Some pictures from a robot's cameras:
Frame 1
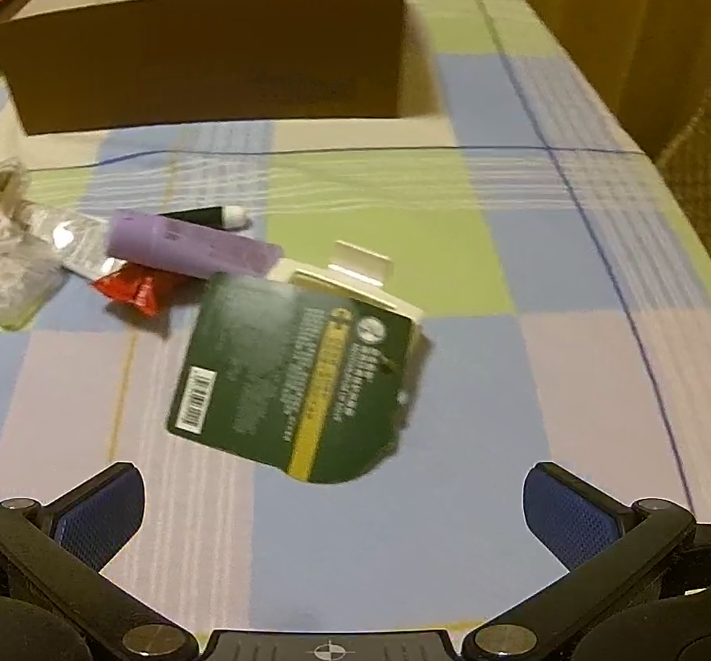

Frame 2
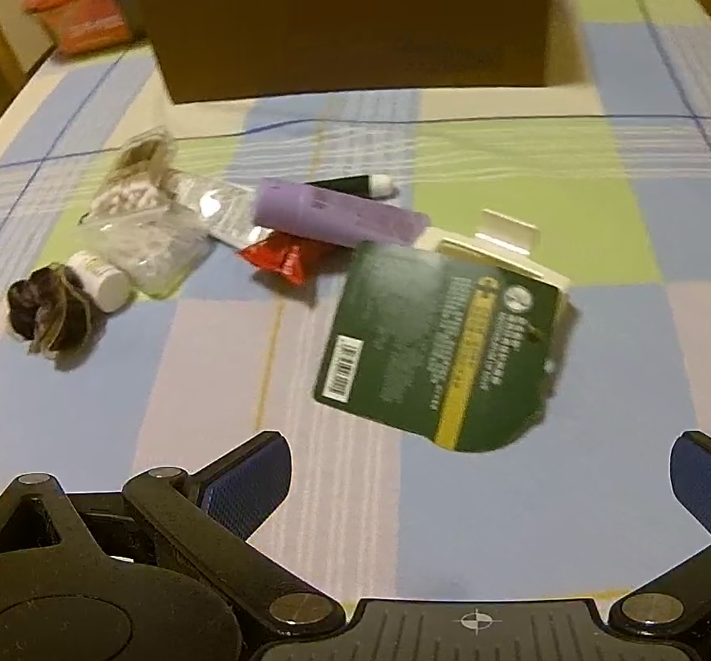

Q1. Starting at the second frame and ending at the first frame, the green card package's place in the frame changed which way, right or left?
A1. Left.

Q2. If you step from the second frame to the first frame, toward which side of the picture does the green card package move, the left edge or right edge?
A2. Left edge.

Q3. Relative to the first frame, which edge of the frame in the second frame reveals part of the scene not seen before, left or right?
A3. Left.

